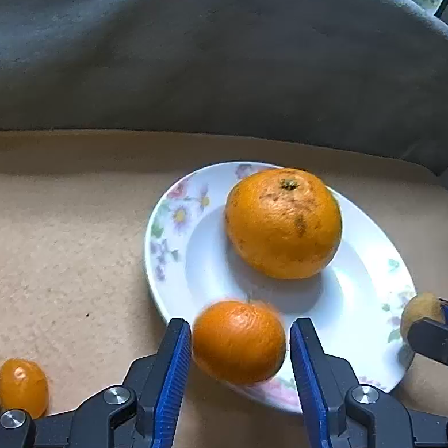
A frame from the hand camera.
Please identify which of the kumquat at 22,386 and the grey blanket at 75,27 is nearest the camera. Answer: kumquat
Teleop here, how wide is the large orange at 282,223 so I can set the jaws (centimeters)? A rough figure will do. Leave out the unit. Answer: 7
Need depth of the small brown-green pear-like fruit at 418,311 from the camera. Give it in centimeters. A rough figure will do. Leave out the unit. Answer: 17
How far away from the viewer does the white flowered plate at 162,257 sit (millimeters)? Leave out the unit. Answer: 181
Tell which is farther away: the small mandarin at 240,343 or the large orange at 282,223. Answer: large orange
